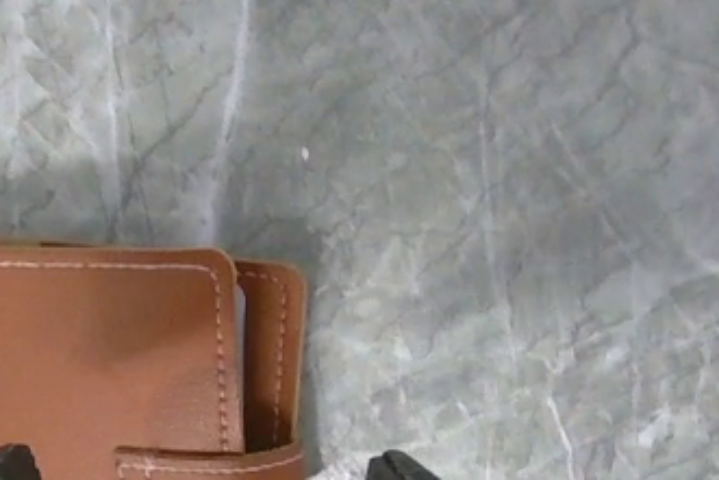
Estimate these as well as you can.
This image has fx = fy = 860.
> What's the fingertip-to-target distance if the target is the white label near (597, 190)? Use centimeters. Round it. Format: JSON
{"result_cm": null}
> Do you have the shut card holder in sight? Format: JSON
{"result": true}
